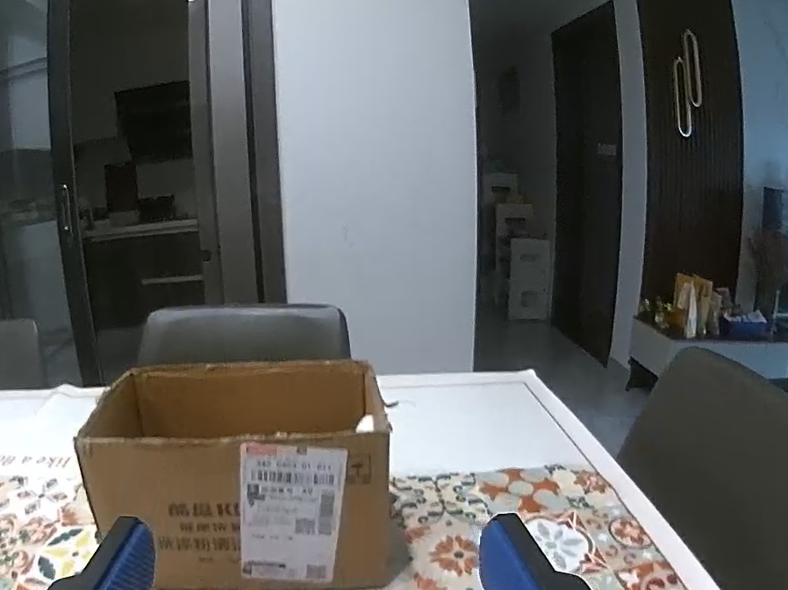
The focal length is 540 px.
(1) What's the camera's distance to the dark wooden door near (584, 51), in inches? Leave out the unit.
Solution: 97.9
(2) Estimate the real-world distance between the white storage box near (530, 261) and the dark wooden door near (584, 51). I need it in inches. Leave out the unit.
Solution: 58.2
